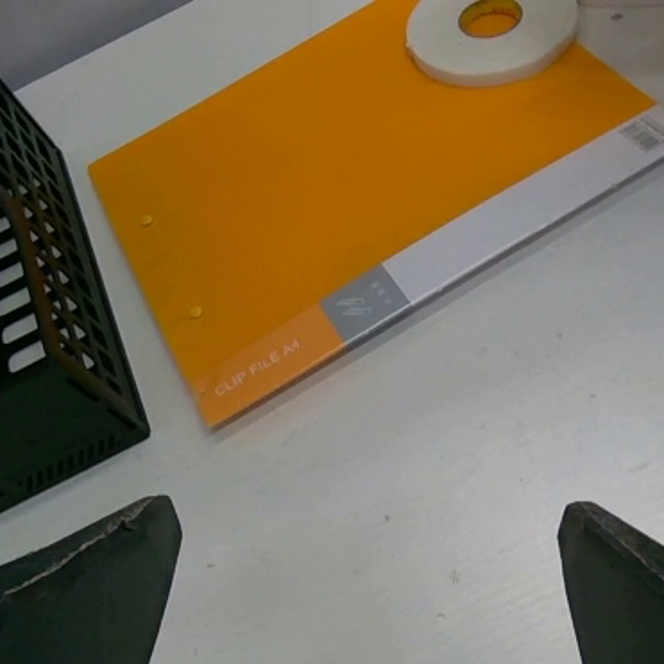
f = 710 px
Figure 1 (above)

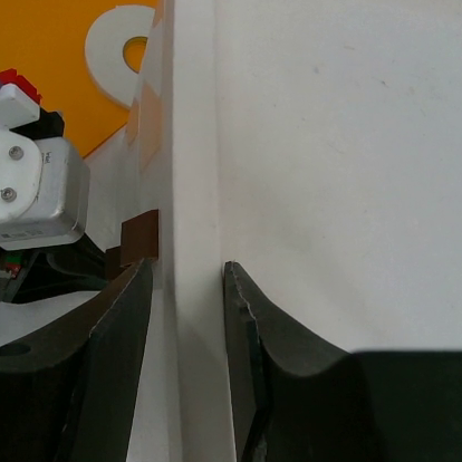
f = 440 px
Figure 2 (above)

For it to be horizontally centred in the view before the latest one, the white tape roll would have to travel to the left.
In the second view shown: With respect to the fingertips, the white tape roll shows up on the left side of the frame.
